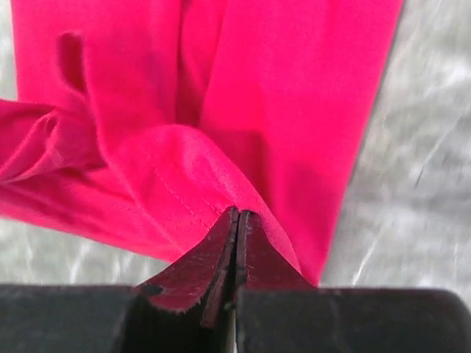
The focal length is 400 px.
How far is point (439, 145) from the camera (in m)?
0.205
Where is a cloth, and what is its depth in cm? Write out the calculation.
Location: (200, 61)
Endpoints: (12, 16), (368, 112)
Span in the image = sqrt((368 - 12)^2 + (112 - 16)^2) = 369 px
Real span: about 21.0 cm
Distance from the camera = focal length * real span / span in the image = 400 * 21.0 / 369 = 22.8 cm
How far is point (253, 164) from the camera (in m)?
0.214
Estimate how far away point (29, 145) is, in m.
0.164
